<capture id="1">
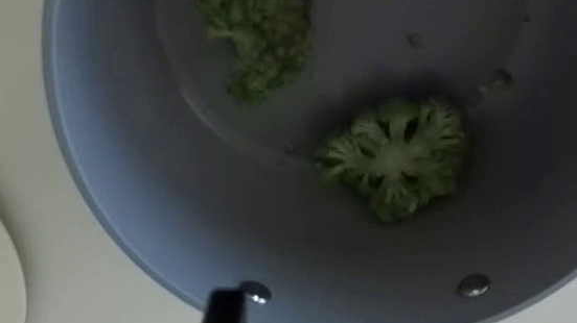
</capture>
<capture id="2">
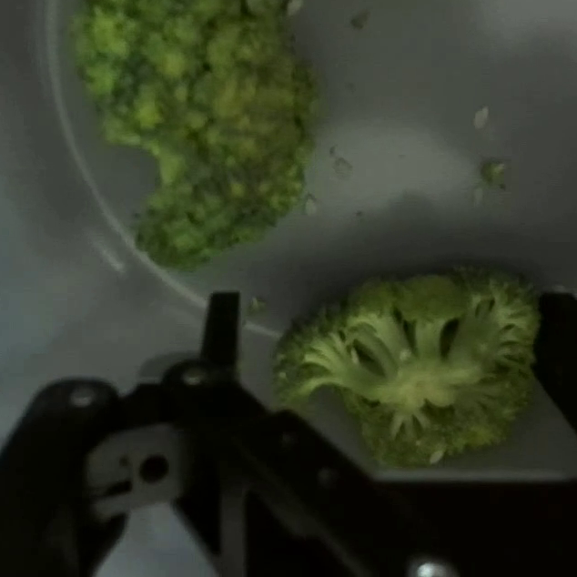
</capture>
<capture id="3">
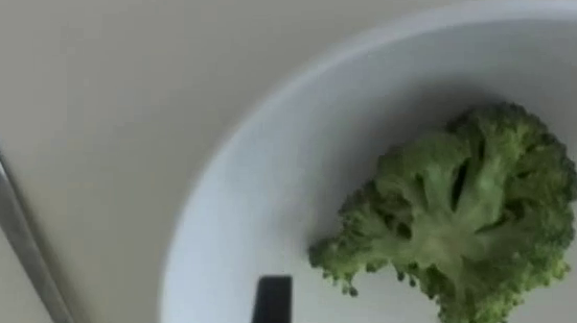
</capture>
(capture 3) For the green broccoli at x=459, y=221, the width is 0.054 m.
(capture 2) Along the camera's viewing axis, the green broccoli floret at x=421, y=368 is 0.165 m out.
